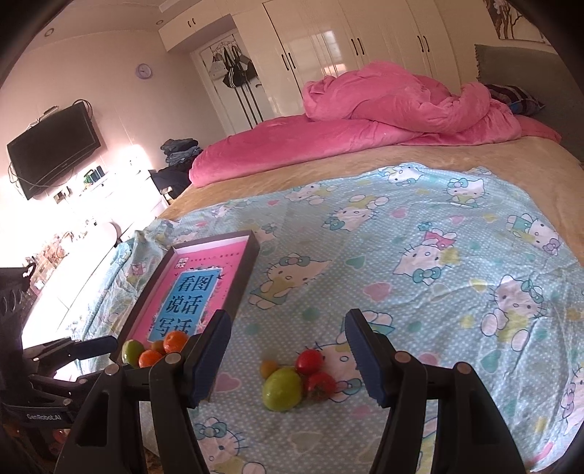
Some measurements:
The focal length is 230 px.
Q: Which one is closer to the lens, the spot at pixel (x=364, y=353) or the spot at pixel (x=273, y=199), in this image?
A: The spot at pixel (x=364, y=353).
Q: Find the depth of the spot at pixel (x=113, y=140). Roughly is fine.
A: Roughly 130 cm.
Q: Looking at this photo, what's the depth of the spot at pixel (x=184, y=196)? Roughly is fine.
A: Roughly 87 cm.
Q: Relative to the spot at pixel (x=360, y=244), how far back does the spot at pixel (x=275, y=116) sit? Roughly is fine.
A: Roughly 215 cm.
